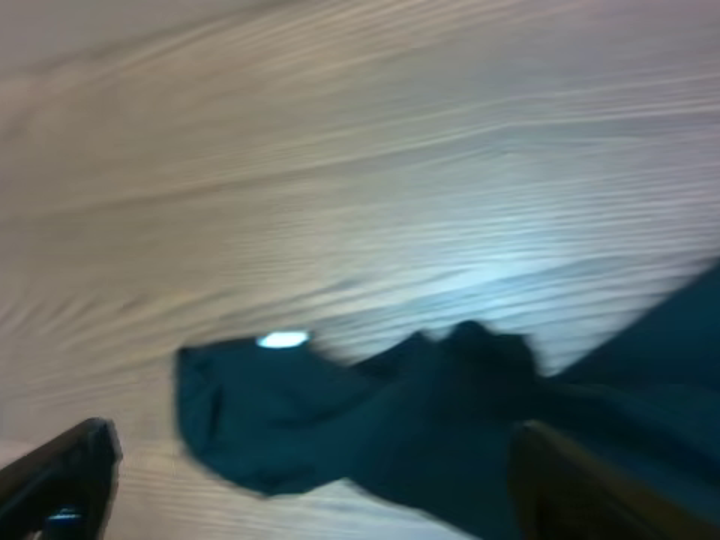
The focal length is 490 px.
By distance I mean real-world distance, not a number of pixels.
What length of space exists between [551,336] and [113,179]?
0.38 meters

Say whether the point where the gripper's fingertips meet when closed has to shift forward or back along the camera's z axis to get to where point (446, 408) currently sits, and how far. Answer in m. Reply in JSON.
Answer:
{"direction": "forward", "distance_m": 0.217}

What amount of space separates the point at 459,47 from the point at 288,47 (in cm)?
14.3

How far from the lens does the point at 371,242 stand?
0.37 m

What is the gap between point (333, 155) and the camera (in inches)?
15.21

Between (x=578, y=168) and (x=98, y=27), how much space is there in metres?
0.45

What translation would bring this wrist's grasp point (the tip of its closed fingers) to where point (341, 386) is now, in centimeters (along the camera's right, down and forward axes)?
(-0.3, 4.1, 22.4)

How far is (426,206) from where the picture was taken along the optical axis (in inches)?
14.33

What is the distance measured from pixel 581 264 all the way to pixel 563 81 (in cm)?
13.4

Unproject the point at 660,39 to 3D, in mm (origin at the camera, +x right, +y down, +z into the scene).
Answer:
(206, -159, 354)

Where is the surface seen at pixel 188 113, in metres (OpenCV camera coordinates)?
(-0.154, -0.141, 0.422)

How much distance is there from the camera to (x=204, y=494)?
13.98 inches

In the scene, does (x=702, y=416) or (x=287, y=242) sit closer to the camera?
(x=702, y=416)

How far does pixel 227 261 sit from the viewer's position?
1.270 ft

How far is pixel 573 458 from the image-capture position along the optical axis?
0.255 ft

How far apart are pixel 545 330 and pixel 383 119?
19.5 cm

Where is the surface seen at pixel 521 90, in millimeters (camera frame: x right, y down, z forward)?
(117, -131, 367)

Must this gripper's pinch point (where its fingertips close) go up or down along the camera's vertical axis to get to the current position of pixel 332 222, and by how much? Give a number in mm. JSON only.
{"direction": "up", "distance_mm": 71}

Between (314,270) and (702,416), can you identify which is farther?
(314,270)

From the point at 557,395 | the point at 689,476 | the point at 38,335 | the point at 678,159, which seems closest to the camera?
the point at 689,476

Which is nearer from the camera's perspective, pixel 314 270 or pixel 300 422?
pixel 300 422

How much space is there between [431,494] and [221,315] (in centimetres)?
19.9

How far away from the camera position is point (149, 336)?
15.29 inches

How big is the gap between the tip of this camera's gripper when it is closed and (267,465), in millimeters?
274

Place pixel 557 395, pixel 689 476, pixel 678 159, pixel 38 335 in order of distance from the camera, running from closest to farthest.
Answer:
pixel 689 476 < pixel 557 395 < pixel 678 159 < pixel 38 335

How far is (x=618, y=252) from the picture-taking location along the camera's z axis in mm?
333

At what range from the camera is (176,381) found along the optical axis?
37.5 centimetres
